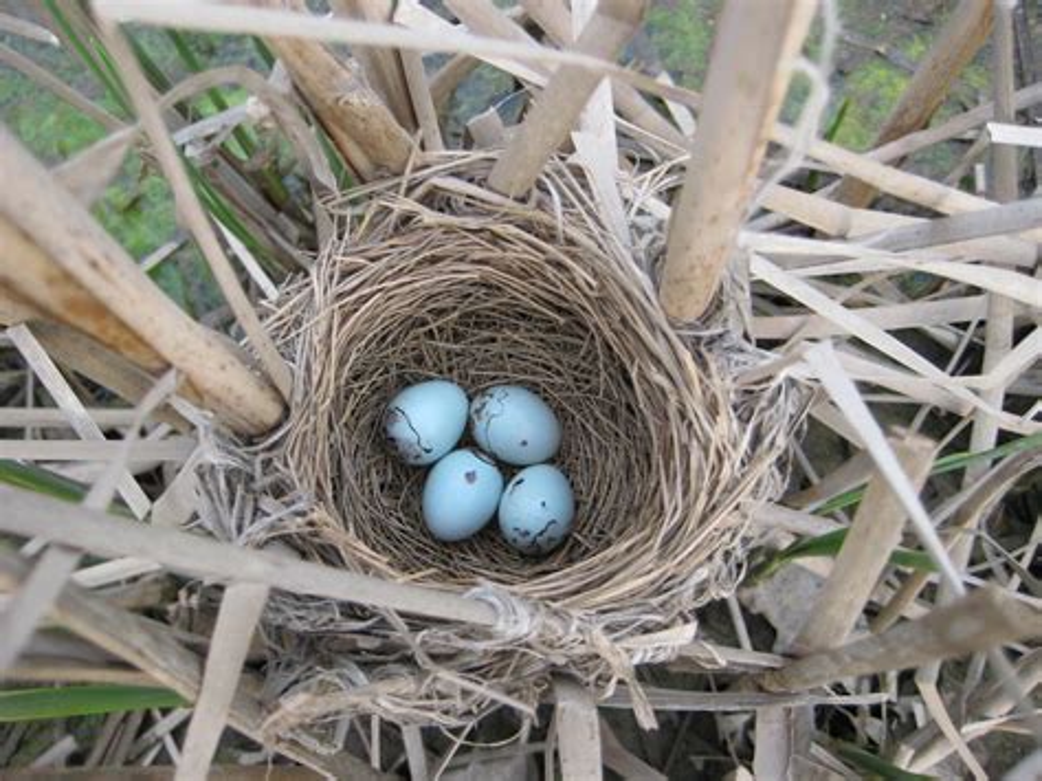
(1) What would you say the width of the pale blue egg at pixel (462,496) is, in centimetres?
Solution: 2.0 cm
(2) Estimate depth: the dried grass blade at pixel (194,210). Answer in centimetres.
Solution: 31.4 cm
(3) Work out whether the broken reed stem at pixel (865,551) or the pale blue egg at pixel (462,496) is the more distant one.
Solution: The pale blue egg
